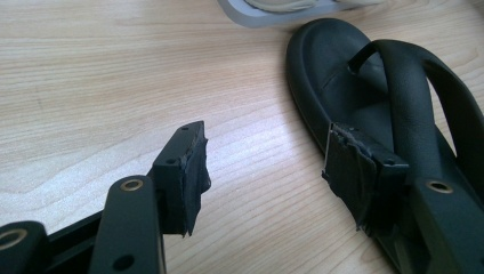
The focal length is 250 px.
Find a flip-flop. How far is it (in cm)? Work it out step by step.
Location: (355, 112)
Opposite edges: (385, 40), (385, 249)
Size in pixels = 249 − 40 = 209 px
True size ≈ 15.1 cm
Depth = focal length × true size / size in pixels = 250 × 15.1 / 209 = 18.1 cm
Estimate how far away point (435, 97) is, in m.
0.27
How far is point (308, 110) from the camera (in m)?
0.18
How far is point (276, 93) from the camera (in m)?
0.20
